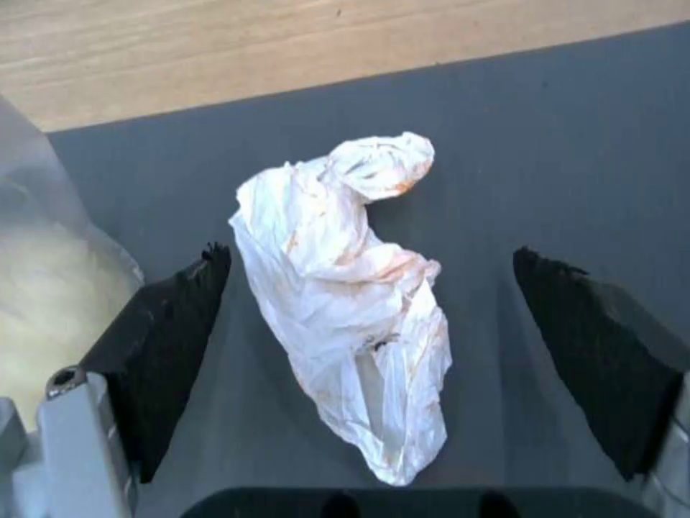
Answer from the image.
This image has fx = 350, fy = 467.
Looking through the camera, the grey mat at pixel [547, 144] is about 15 centimeters away.
Pixel [448, 285] sits 13 centimeters from the camera.
The segment joining pixel [591, 288] and the grey mat at pixel [547, 144] has a length of 8 centimeters.
The direct distance between pixel [654, 458] and pixel [629, 346] works out to 2 centimeters.
Measured from the camera, pixel [353, 151] is 14 centimeters away.
Between pixel [448, 285] and pixel [522, 85], the distance is 9 centimeters.
